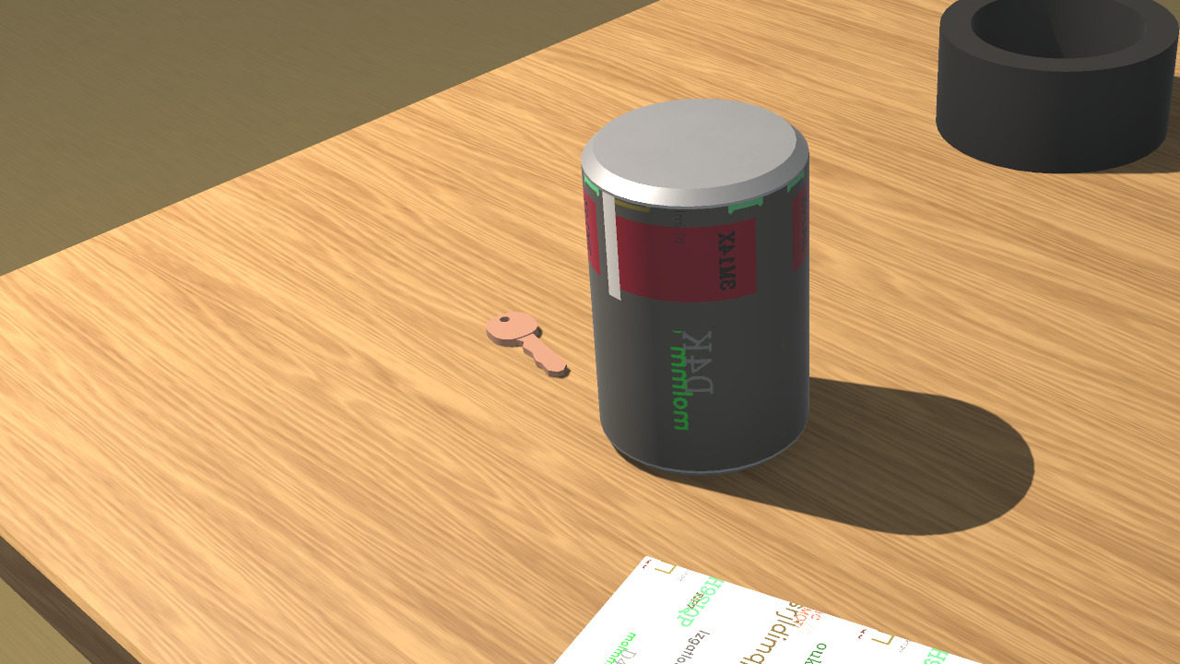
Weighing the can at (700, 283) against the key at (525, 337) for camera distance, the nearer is the can.
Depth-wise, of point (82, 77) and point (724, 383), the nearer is point (724, 383).
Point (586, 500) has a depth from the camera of 60.9 cm.
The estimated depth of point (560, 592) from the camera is 56.9 cm.
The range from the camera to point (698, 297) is 57.4 cm.
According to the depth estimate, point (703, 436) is 60.3 cm from the camera.
